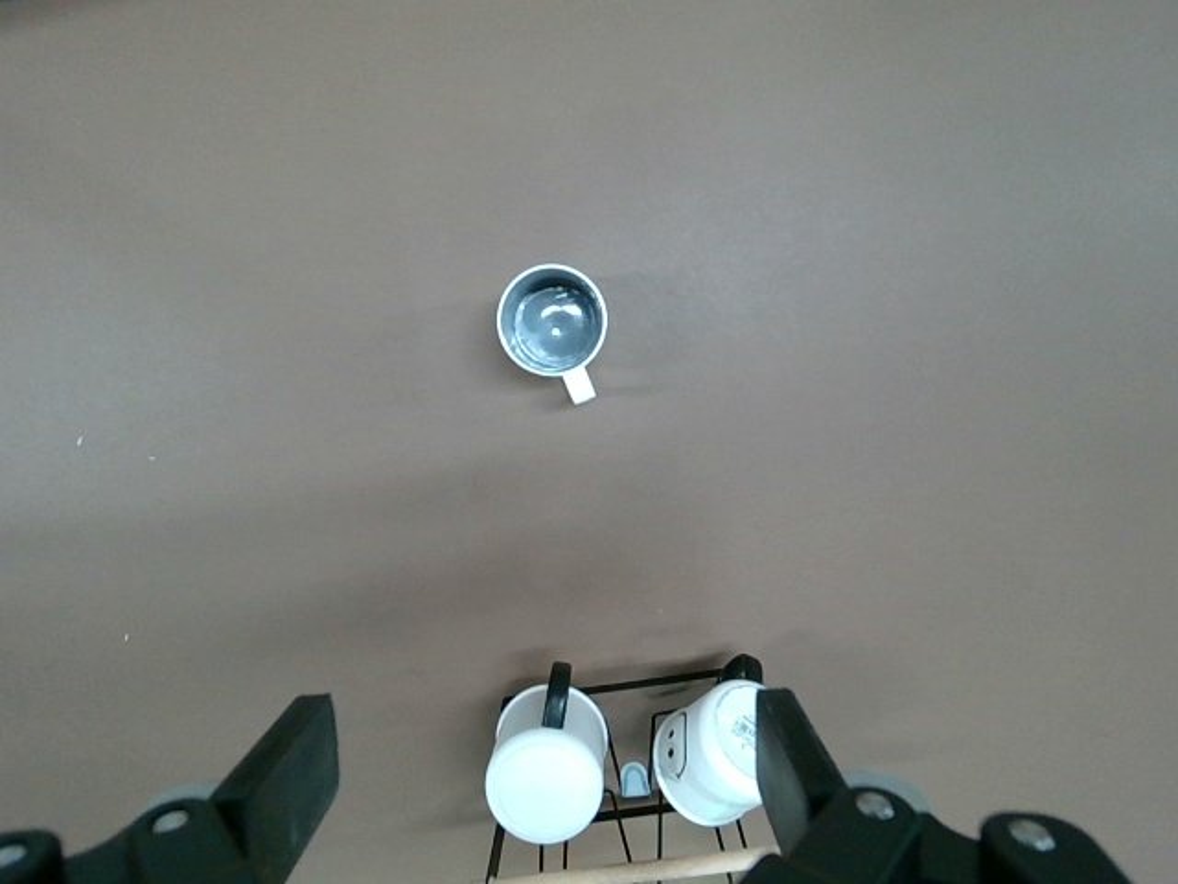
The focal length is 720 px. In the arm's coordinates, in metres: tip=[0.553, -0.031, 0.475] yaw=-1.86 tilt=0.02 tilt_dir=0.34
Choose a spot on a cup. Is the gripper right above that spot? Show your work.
Cup: pixel (545, 772)
Where the gripper would land: (581, 457)
Error right in the image ≈ -0.027 m
Error up in the image ≈ -0.212 m
Image right, in the arm's axes = (cos(yaw), sin(yaw)) = (cos(-1.86), sin(-1.86)) = (-0.285, -0.958)
Image up, in the arm's axes = (-sin(yaw), cos(yaw)) = (0.958, -0.285)
Move = error right × image right + error up × image up = -0.027 × (-0.285, -0.958) + (-0.212) × (0.958, -0.285) = (-0.195, 0.086) m
New position = tip + move = (0.553, -0.031) + (-0.195, 0.086) = (0.358, 0.055) m
Distance to move = √((-0.195)² + 0.086²) = 0.213 m
Lined up (within 0.02 m)? 0.213 ≥ 0.02, so no
